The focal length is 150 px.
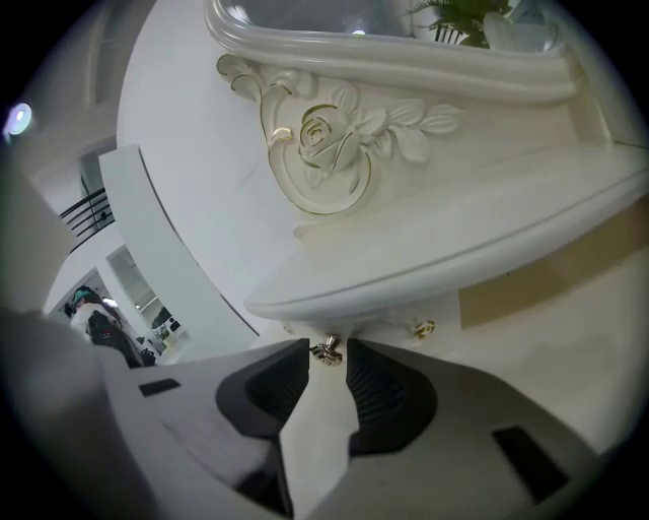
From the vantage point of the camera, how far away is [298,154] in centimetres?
15.2

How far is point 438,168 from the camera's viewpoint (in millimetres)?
113

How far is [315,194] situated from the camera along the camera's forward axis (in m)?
0.171

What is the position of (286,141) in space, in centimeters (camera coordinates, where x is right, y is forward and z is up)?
(-4.7, 14.9, 14.0)

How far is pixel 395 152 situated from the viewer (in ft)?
0.395

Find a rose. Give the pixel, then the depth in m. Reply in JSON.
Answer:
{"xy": [325, 142], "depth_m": 0.121}

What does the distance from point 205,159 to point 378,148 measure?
369 mm

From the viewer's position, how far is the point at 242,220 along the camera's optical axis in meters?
0.304

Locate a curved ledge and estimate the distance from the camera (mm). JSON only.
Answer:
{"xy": [427, 264], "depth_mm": 46}

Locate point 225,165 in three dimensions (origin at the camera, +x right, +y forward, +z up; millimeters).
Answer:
(-199, 239, 191)

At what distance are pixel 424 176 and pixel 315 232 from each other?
0.141m

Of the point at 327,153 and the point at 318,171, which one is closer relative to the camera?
the point at 327,153

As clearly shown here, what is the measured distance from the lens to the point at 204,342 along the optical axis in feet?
1.824

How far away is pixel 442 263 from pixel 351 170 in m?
0.136

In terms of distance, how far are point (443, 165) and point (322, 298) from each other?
16.0 cm

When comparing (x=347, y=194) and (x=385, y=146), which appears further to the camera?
(x=347, y=194)

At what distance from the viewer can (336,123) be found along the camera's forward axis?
11.4 cm

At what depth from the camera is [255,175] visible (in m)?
0.227

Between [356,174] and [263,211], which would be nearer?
[356,174]

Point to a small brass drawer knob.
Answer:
(327,353)
